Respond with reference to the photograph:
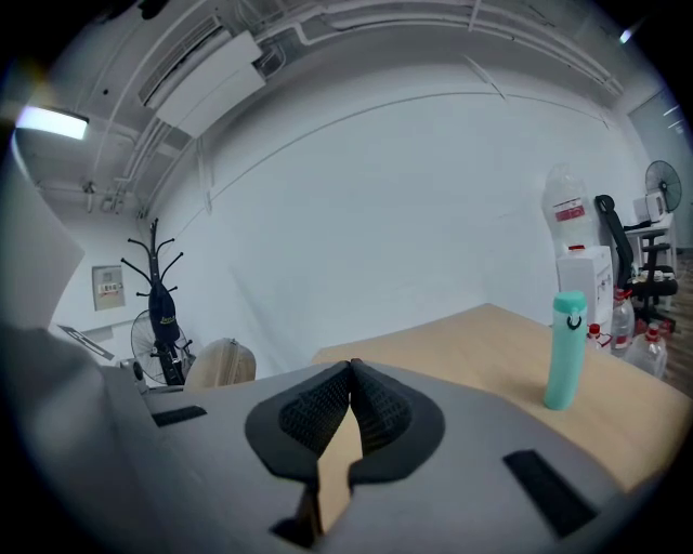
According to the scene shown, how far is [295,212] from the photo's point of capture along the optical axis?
1.08 m

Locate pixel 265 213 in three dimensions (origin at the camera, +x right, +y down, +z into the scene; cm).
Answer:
(-60.4, -49.3, 114.0)

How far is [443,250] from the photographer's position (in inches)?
34.79

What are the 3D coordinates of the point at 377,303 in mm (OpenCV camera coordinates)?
(192, 151, 979)

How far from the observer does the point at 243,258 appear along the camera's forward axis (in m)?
1.20

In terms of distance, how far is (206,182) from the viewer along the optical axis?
1333mm

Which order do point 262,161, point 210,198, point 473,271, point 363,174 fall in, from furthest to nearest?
point 210,198 → point 262,161 → point 363,174 → point 473,271

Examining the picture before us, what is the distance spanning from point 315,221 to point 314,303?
544mm

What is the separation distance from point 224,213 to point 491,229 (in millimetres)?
2064

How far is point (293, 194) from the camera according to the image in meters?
1.08

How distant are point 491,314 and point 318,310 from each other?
1002 millimetres

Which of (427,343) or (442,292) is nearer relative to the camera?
(427,343)

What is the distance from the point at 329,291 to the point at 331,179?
75.6cm

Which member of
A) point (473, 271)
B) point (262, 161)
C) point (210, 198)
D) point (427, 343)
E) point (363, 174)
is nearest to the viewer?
point (427, 343)

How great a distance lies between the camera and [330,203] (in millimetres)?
1023

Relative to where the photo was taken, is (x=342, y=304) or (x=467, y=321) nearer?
(x=467, y=321)

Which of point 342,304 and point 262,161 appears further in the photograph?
point 262,161

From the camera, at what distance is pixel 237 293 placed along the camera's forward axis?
123.5cm

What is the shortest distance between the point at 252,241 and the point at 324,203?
631 millimetres

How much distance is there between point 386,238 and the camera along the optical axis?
0.95 meters

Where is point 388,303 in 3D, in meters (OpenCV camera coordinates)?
(0.255, 0.149, 0.965)

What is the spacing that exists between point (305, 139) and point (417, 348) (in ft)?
5.21

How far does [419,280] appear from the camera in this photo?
0.92 m
